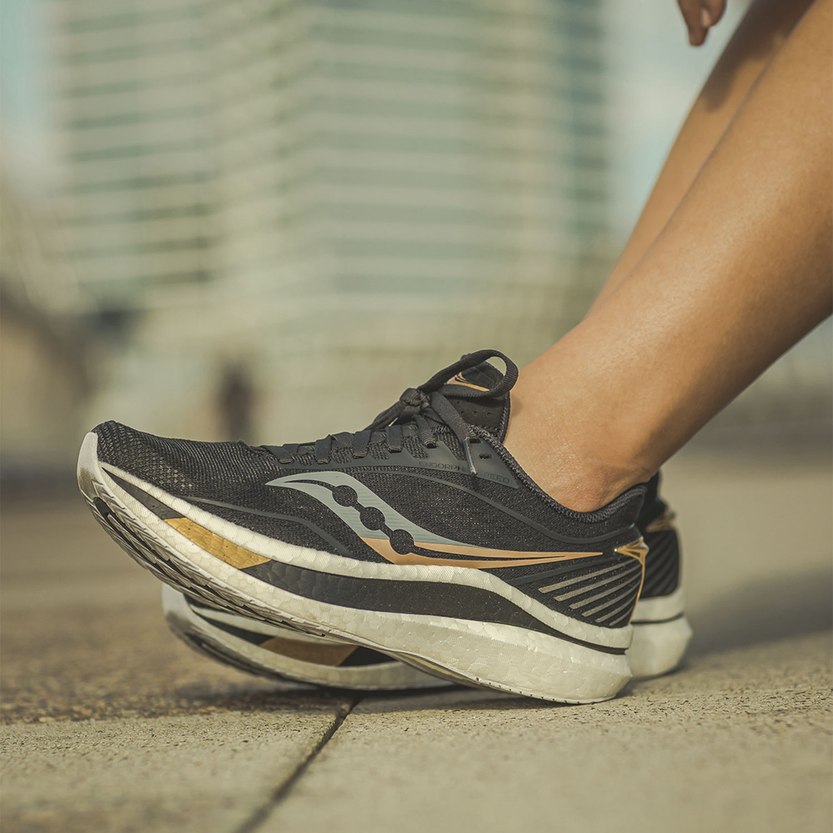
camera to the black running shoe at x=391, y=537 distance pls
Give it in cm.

59.9 cm.

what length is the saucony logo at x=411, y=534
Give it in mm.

181 mm.

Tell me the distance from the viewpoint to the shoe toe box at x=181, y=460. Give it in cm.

59.2 cm.

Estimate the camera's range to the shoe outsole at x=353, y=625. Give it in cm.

58.4 cm.

